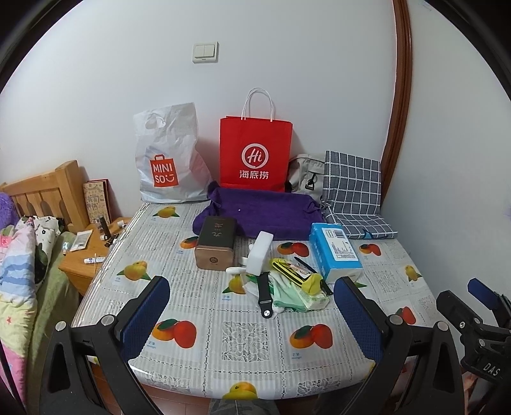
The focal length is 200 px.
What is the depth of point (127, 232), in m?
0.49
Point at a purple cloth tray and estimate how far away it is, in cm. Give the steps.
Pixel: (286, 215)
Edge pixels: (205, 208), (321, 216)
Size in pixels = √((321 - 205)² + (216 - 208)²) = 116 px
Physical size ≈ 34.4 cm
Depth = focal length × physical size / size in pixels = 200 × 34.4 / 116 = 59.3 cm
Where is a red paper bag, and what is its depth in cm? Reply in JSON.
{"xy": [254, 146], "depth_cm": 58.7}
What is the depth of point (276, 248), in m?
0.49
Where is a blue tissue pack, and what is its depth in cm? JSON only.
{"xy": [336, 257], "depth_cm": 39.6}
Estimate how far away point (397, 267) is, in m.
0.45
